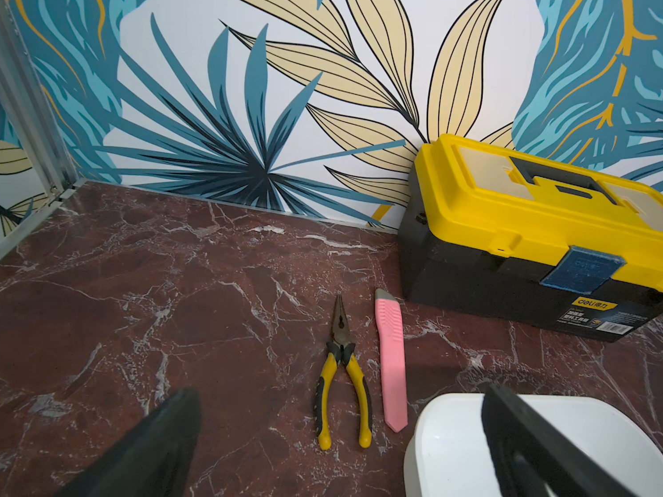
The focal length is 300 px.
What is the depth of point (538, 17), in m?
0.36
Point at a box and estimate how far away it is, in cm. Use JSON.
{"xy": [446, 449], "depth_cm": 29.6}
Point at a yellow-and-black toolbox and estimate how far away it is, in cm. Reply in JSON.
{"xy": [561, 240], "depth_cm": 32.2}
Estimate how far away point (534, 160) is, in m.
0.41
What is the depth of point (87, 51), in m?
0.38
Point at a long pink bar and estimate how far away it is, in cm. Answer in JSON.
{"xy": [393, 361], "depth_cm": 34.3}
